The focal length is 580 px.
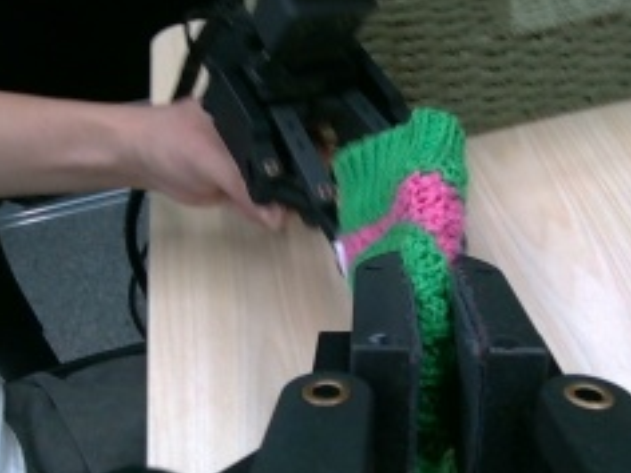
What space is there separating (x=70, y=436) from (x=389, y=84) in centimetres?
33.5

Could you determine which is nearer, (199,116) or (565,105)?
(199,116)

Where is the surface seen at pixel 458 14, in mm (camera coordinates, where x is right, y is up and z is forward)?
(82, 126, 328)

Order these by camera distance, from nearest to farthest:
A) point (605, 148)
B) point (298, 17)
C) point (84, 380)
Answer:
point (298, 17) → point (605, 148) → point (84, 380)

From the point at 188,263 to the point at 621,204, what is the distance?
27.1cm

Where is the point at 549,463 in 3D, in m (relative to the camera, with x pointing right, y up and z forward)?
(0.026, -0.026, 0.062)

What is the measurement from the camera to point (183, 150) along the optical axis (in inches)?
12.11

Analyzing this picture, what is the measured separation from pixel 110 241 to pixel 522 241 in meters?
1.158

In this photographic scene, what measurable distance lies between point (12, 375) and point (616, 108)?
0.619m

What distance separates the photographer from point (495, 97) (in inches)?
14.78

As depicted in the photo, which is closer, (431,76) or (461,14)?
(461,14)

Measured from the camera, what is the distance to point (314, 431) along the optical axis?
0.063 metres

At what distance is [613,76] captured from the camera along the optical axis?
37.4cm

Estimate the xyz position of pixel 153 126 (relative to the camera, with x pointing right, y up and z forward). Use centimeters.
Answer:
(-8.5, 5.8, 31.9)

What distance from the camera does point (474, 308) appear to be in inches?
3.27

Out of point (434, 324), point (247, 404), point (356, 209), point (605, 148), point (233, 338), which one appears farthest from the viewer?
point (605, 148)

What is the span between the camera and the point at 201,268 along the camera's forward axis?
37.3cm

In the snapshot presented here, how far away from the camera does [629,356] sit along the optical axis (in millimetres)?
280

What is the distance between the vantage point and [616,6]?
0.336 metres

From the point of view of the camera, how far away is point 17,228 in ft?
4.697

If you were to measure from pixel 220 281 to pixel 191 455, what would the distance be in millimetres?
107

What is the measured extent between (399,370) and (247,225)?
320mm

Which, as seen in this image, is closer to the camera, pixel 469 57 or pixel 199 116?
pixel 199 116
